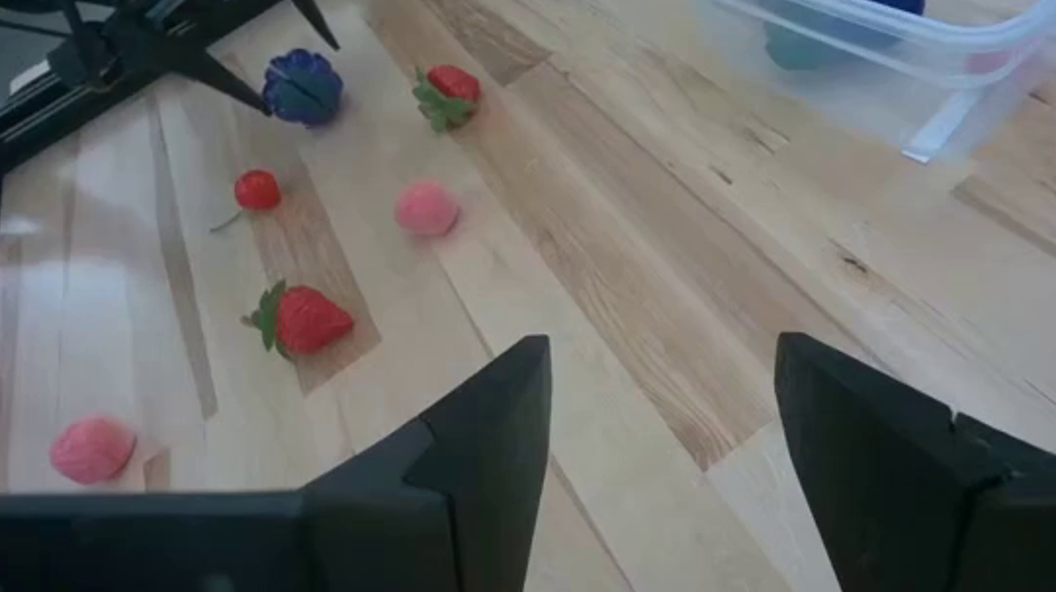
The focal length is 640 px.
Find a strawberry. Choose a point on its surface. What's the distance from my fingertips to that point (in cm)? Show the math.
Where the fingertips would meet: pixel (666, 356), depth ≈ 10.9 cm
Strawberry: pixel (300, 321), depth ≈ 30.7 cm
Forward = object depth - fingertip depth = 30.7 - 10.9 = 19.8 cm
Right of the fingertips ≈ -15.8 cm
Down from the fingertips ≈ 1.7 cm
Total distance = sqrt(forward^2 + right^2 + down^2) = sqrt(19.8^2 + (-15.8)^2 + 1.7^2) = 25.4 cm
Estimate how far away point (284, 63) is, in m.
0.408
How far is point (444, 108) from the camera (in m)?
0.378
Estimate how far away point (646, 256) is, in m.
0.297
